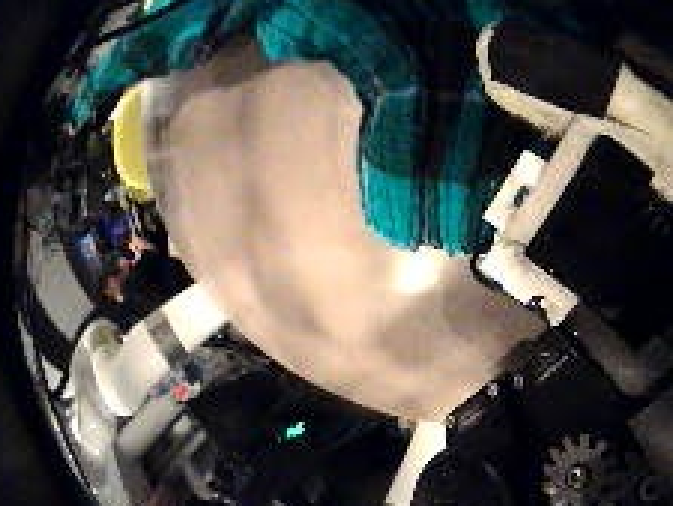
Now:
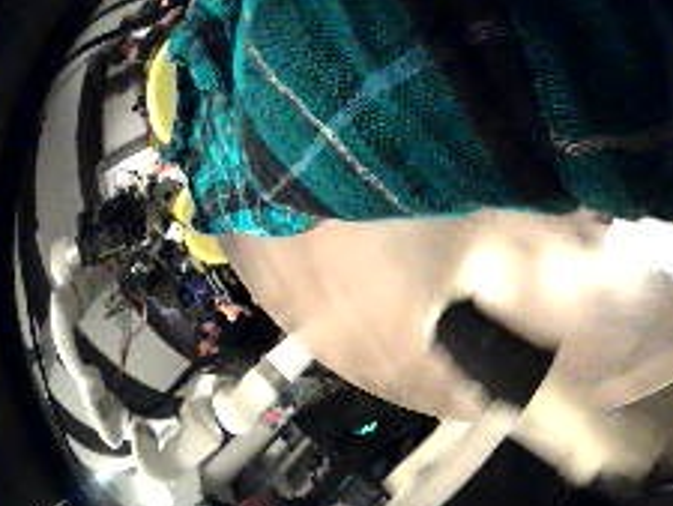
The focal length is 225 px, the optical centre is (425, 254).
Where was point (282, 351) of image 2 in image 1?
[183, 305]
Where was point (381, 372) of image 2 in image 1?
[363, 344]
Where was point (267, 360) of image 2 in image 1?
[162, 314]
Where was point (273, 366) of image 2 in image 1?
[168, 324]
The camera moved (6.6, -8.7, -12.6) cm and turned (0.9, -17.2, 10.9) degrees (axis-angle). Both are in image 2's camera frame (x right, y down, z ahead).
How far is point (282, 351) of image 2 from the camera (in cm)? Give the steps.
Same point in image 1: (183, 305)
Lens distortion: too large to triangulate
Depth ≈ 48.0 cm
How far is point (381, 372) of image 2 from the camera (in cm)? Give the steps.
Same point in image 1: (363, 344)
Lens distortion: too large to triangulate
Depth ≈ 25.1 cm
